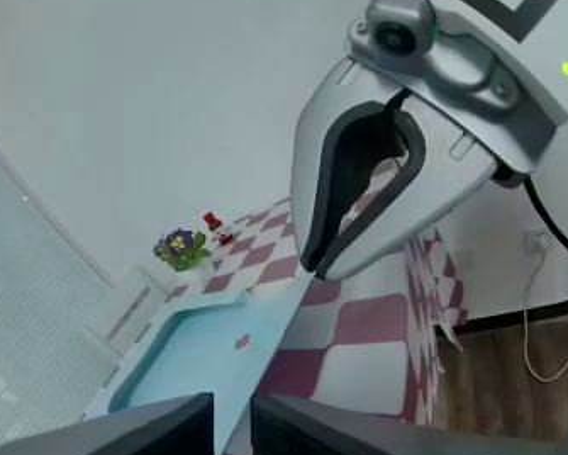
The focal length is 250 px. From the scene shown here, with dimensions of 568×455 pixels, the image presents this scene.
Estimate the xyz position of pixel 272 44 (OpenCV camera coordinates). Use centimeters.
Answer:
(-1.2, -43.3, 56.0)

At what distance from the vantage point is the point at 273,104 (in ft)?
2.094

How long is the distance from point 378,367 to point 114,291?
993 mm

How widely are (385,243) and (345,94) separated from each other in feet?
0.256

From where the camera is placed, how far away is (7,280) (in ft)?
1.772

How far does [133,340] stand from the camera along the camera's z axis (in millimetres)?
826

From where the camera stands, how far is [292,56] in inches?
22.35

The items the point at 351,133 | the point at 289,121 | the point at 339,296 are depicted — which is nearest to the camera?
the point at 351,133

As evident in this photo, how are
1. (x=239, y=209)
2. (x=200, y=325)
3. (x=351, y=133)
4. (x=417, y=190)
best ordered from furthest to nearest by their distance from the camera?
(x=239, y=209) → (x=200, y=325) → (x=351, y=133) → (x=417, y=190)

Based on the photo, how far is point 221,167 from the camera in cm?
76.7

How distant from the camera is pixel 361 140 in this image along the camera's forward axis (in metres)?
0.149

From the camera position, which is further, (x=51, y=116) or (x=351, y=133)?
(x=51, y=116)

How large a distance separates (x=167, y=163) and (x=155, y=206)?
0.206 m

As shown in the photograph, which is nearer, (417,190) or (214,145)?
(417,190)

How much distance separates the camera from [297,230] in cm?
14.7

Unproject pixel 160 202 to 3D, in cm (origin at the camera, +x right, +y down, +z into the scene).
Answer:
(-46.3, -10.5, 89.9)

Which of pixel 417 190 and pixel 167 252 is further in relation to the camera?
pixel 167 252

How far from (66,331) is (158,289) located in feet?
1.418

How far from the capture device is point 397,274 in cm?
30.6

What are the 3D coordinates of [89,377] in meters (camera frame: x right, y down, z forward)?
(-0.706, 0.542, 0.656)

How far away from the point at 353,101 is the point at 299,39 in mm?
553

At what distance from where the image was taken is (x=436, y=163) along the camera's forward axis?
112 mm

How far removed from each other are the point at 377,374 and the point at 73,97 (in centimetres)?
115.9
